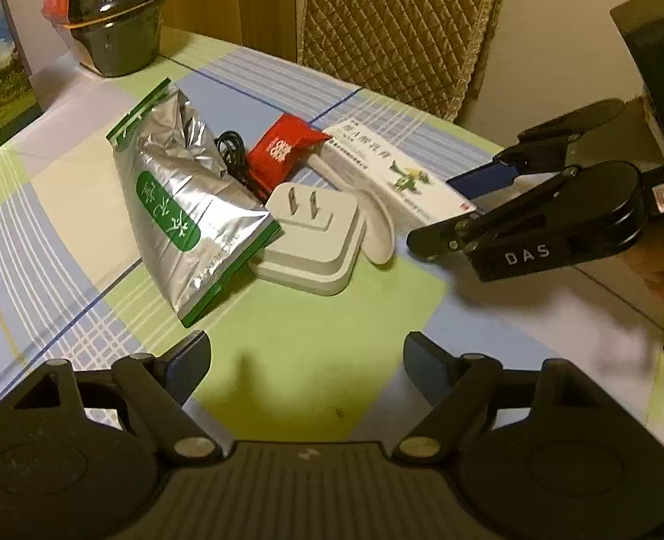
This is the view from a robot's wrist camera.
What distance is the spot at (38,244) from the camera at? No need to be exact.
9 inches
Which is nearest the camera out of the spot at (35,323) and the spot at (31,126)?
the spot at (35,323)
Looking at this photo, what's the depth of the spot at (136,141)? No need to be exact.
9 inches
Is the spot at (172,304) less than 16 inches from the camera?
yes
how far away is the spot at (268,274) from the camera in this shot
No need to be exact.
9 inches
